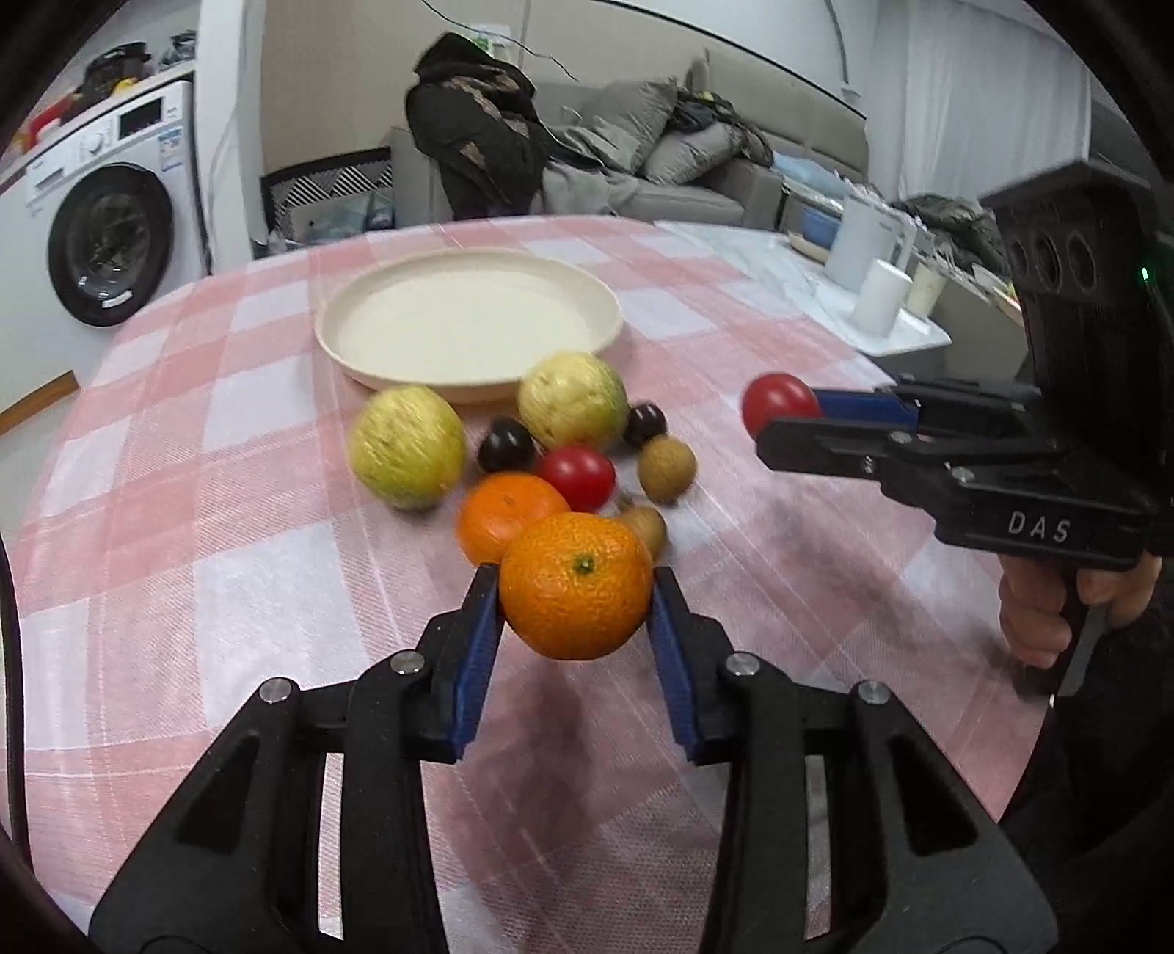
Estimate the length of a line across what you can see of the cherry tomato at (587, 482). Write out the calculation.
Actual size ≈ 2.9 cm
Edges: (554, 449), (606, 501)
Size in the image = √((606 − 554)² + (501 − 449)²) = 74 px
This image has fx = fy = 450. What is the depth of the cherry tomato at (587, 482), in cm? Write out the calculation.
Distance = focal length × actual size ÷ size in the image = 450 × 2.9 ÷ 74 = 17.6 cm
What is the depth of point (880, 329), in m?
0.64
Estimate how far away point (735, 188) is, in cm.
142.2
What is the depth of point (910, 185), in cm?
199.3
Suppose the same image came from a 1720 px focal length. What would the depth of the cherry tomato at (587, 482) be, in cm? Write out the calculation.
Distance = focal length × actual size ÷ size in the image = 1720 × 2.9 ÷ 74 = 67.4 cm
